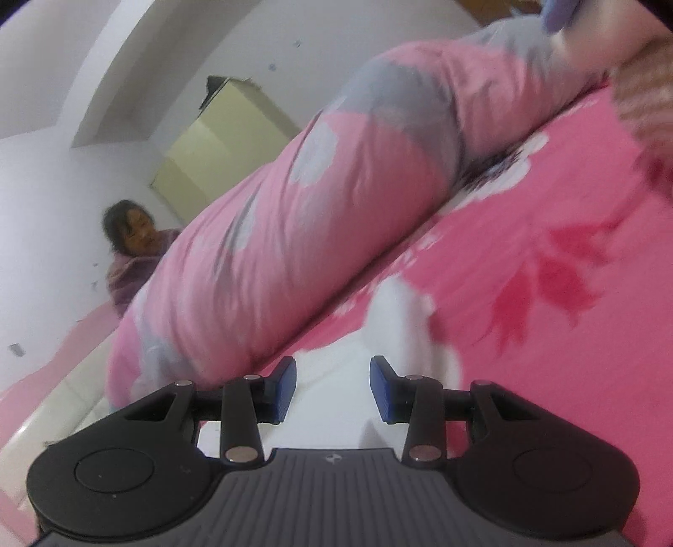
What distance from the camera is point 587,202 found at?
0.19 m

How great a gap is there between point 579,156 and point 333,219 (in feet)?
1.04

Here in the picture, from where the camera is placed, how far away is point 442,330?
0.23m

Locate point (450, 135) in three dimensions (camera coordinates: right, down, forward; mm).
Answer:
(168, -227, 401)

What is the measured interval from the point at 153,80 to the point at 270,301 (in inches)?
110.62

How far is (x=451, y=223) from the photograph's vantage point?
376 mm

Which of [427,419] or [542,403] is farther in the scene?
[542,403]

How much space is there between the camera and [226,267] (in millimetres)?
458

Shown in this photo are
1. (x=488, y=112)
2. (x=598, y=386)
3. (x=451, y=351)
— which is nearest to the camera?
(x=598, y=386)

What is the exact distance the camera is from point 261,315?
458 mm

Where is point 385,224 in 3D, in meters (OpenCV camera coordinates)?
(0.067, -0.090, 0.422)

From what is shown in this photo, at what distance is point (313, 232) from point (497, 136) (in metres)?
0.32

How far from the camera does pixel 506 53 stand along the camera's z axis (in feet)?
1.13

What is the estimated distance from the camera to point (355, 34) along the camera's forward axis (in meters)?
1.64

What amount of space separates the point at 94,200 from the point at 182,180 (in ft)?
2.14

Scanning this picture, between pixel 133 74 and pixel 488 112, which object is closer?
pixel 488 112

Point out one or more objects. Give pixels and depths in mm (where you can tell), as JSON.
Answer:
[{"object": "bedsheet", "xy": [568, 236], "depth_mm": 187}, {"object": "white garment", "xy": [396, 328]}, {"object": "person", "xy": [135, 248], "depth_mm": 906}]

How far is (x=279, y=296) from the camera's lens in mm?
445
